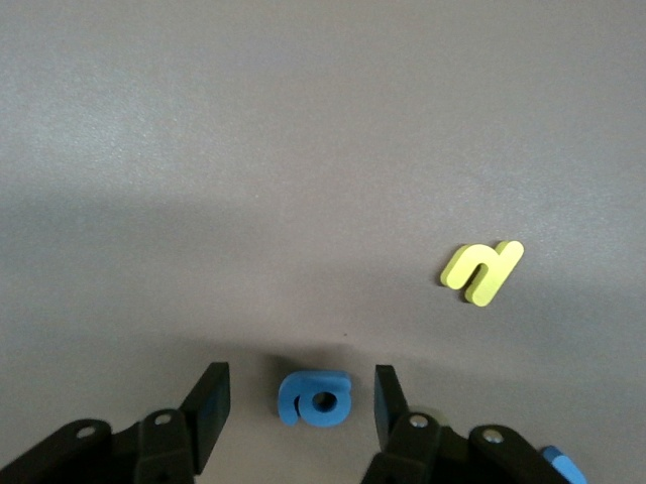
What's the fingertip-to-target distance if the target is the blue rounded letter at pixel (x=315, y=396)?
2.0 cm

